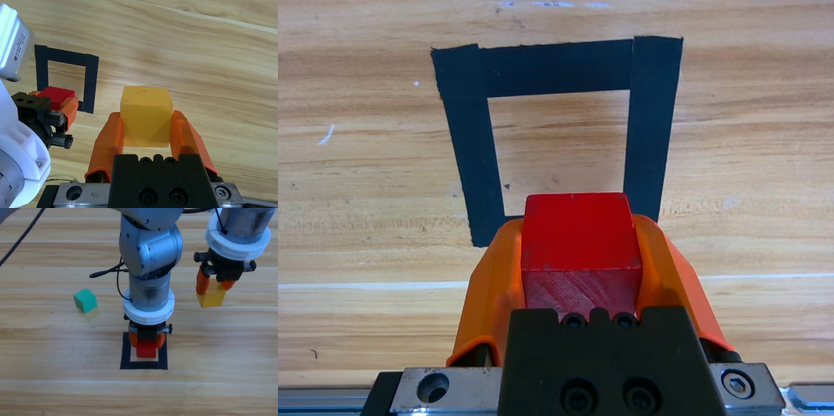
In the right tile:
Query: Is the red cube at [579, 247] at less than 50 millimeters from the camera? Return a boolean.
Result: false
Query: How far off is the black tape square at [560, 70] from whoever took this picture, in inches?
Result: 5.7 inches
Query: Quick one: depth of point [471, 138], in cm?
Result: 16.1 centimeters
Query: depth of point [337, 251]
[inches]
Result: 7.8 inches
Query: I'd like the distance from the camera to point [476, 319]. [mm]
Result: 92 millimeters
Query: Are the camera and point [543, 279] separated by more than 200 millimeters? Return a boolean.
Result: false
